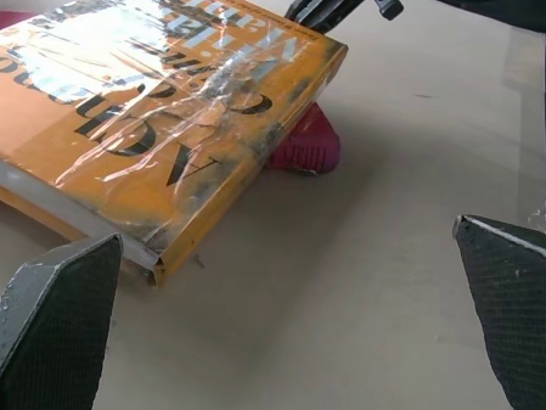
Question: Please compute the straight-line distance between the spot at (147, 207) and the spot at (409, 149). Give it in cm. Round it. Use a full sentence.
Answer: From the spot at (147, 207) to the spot at (409, 149) it is 21 cm.

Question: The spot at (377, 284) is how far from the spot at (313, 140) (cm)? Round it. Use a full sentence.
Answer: The spot at (313, 140) and the spot at (377, 284) sit about 9 cm from each other.

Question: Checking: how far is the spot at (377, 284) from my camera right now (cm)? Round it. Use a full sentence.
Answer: The depth of the spot at (377, 284) is 24 cm.

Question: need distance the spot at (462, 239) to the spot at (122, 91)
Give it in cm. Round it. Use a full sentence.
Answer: The spot at (462, 239) and the spot at (122, 91) sit about 19 cm from each other.

